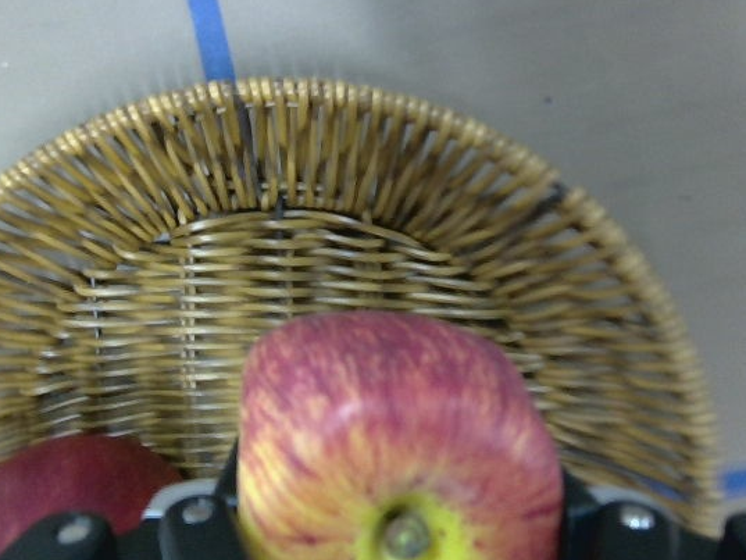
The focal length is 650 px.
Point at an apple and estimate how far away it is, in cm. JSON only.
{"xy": [398, 452], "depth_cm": 10.7}
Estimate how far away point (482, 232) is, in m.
0.20
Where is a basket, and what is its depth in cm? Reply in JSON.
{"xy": [96, 295], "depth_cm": 21.8}
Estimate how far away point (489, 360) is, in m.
0.12
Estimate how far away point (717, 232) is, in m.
0.21
